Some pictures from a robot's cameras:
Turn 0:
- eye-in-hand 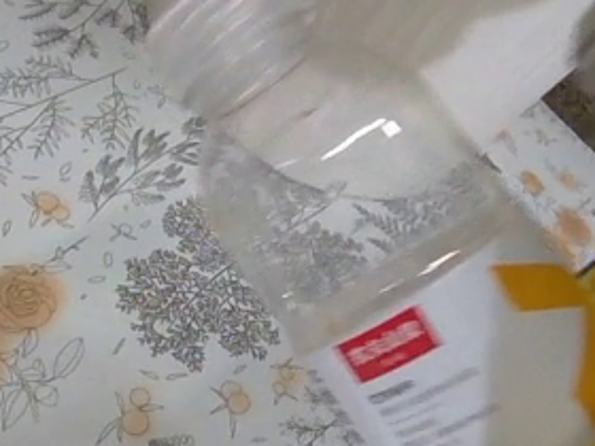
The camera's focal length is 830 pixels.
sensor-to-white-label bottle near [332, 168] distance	17.4 cm
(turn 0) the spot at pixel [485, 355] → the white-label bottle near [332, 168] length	5.2 cm
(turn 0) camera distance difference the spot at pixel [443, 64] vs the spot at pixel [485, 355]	16.8 cm
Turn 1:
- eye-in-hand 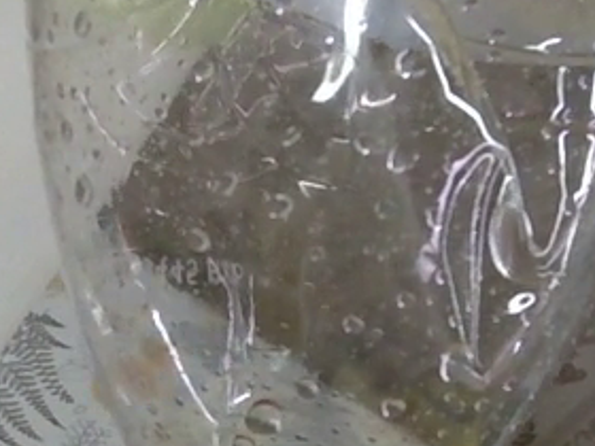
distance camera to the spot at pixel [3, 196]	34.2 cm
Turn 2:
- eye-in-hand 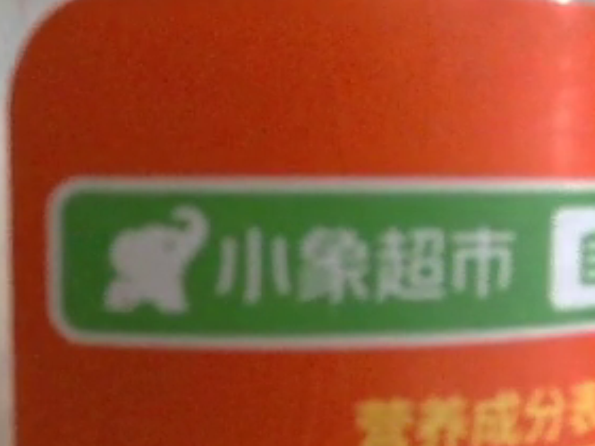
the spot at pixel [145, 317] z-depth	4.9 cm
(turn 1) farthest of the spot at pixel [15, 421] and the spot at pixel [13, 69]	The spot at pixel [15, 421]
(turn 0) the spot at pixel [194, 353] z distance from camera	35.2 cm
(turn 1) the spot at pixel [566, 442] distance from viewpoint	71.0 cm
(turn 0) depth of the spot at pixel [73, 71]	41.5 cm
